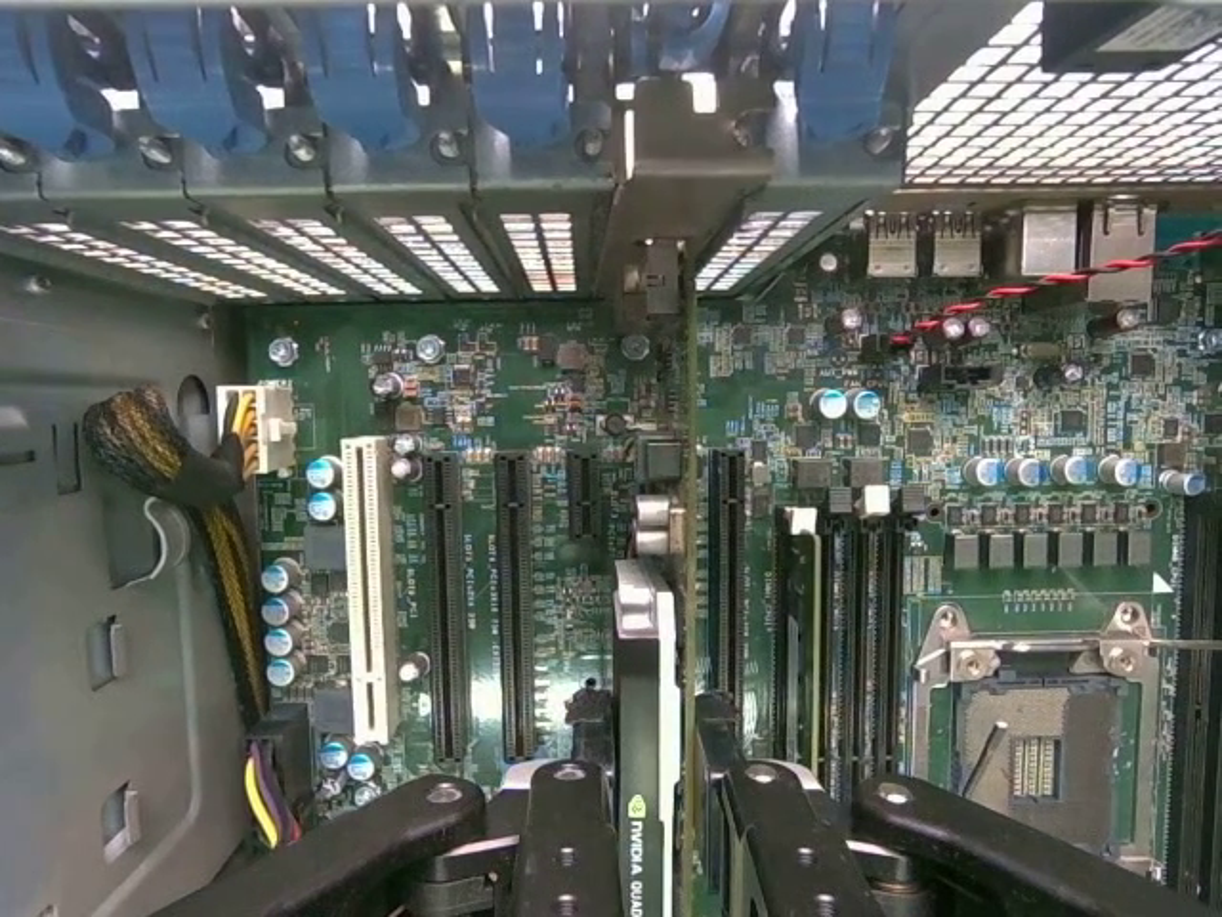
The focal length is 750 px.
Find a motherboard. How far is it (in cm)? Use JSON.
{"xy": [940, 558], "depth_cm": 22.3}
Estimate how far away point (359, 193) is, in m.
0.11
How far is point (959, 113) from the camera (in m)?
0.14
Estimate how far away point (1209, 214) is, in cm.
20.0
